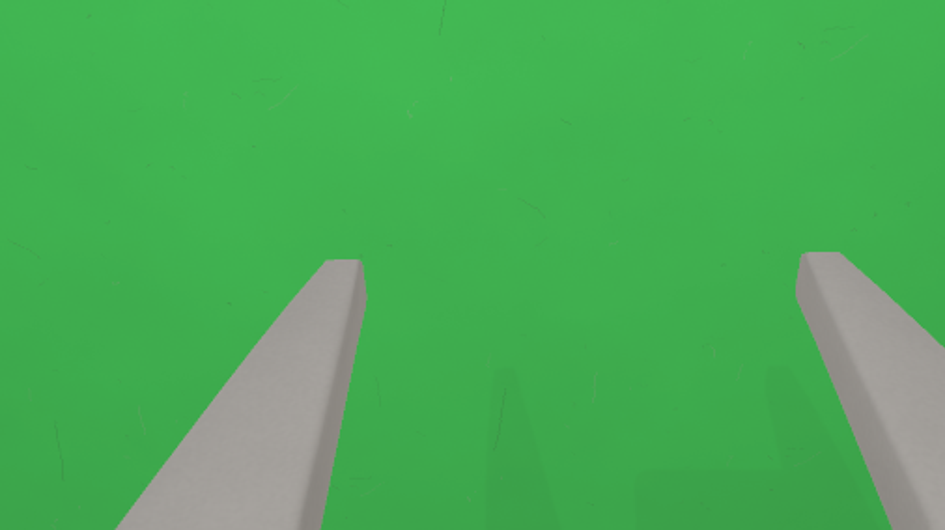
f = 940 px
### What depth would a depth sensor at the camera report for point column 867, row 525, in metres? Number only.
0.343

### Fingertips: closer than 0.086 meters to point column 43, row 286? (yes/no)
no

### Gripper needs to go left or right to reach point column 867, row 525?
right

